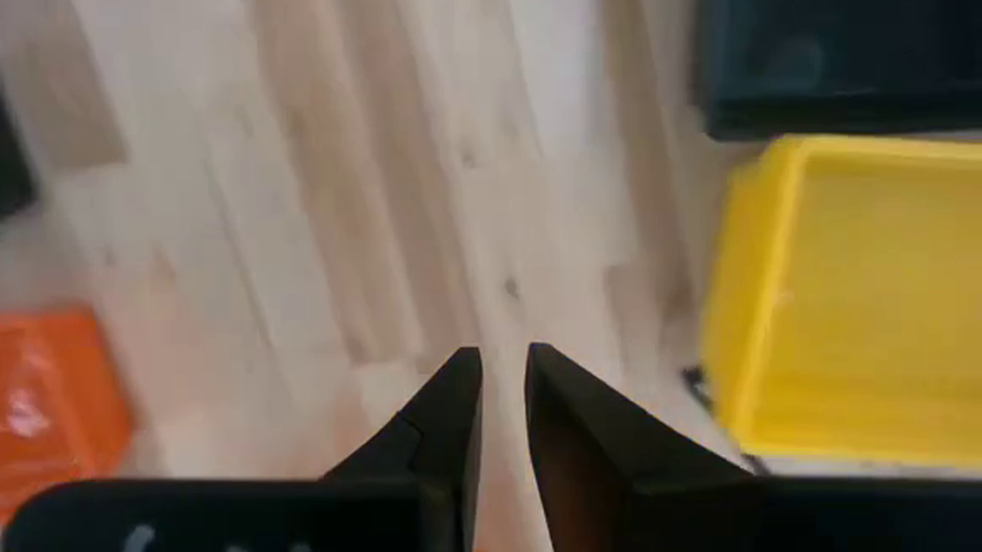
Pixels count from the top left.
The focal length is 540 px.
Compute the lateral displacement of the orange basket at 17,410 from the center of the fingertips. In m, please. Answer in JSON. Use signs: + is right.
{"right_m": -0.280}
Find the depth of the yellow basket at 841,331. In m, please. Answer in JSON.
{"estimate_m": 0.247}
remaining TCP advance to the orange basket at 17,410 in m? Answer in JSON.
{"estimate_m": 0.184}
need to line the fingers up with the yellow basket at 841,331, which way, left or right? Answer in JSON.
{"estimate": "right"}
